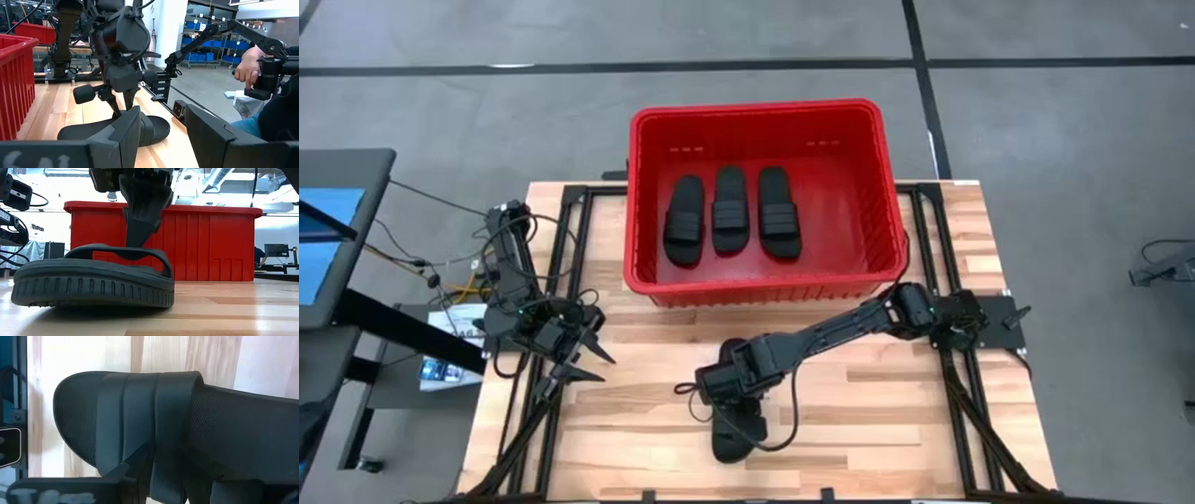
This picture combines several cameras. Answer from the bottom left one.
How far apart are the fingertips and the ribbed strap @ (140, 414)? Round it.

Close to 3cm.

